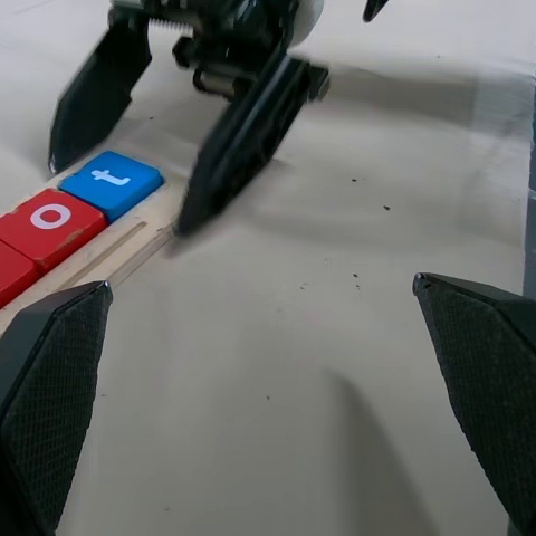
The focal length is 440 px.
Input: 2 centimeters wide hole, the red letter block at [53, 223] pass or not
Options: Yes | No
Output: No
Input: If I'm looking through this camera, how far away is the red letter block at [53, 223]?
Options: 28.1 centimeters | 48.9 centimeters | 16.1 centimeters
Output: 16.1 centimeters
